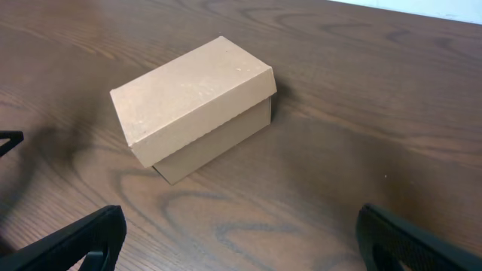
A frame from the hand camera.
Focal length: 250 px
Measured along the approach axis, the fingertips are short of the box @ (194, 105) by 206 millimeters.
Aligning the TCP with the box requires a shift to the left.
